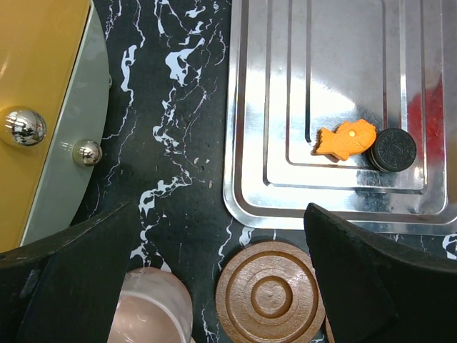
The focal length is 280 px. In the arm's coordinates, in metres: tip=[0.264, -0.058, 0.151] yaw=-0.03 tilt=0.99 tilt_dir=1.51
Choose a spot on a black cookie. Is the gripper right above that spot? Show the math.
Black cookie: pixel (393, 148)
Spot straight below the gripper: (215, 208)
Offset right in the image ~ 0.179 m
Offset up in the image ~ 0.060 m
Image right, in the arm's axes = (cos(yaw), sin(yaw)) = (cos(-0.03), sin(-0.03)) = (1.000, -0.030)
Image up, in the arm's axes = (-sin(yaw), cos(yaw)) = (0.030, 1.000)
Move = offset right * image right + offset up * image up = 0.179 * (1.000, -0.030) + 0.060 * (0.030, 1.000) = (0.181, 0.055) m
Target = tip + move = (0.264, -0.058) + (0.181, 0.055) = (0.445, -0.003) m
Length of the move = sqrt(0.181**2 + 0.055**2) = 0.189 m
Lined up (within 0.02 m)? 0.189 >= 0.02, so no
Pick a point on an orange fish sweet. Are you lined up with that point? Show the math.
Orange fish sweet: pixel (346, 139)
Spot straight below the gripper: (215, 208)
Offset right in the image ~ 0.130 m
Offset up in the image ~ 0.069 m
Image right, in the arm's axes = (cos(yaw), sin(yaw)) = (cos(-0.03), sin(-0.03)) = (1.000, -0.030)
Image up, in the arm's axes = (-sin(yaw), cos(yaw)) = (0.030, 1.000)
Move = offset right * image right + offset up * image up = 0.130 * (1.000, -0.030) + 0.069 * (0.030, 1.000) = (0.132, 0.065) m
Target = tip + move = (0.264, -0.058) + (0.132, 0.065) = (0.396, 0.007) m
Length of the move = sqrt(0.132**2 + 0.065**2) = 0.147 m
Lined up (within 0.02 m)? 0.147 >= 0.02, so no
